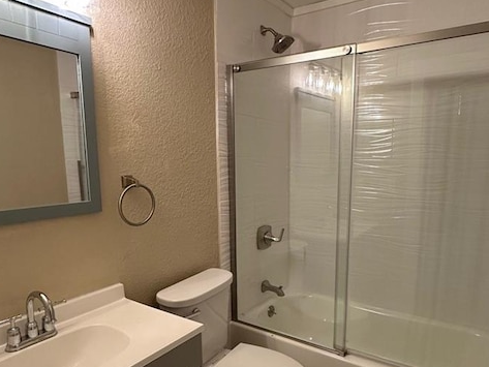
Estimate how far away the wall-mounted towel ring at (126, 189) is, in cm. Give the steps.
Opposite edges: (132, 176), (132, 227)
Actual size ≈ 20.9 cm
Size in pixels = 227 − 176 = 51 px
Focal length ≈ 360 px
Depth = focal length × actual size / size in pixels = 360 × 20.9 / 51 = 147.5 cm
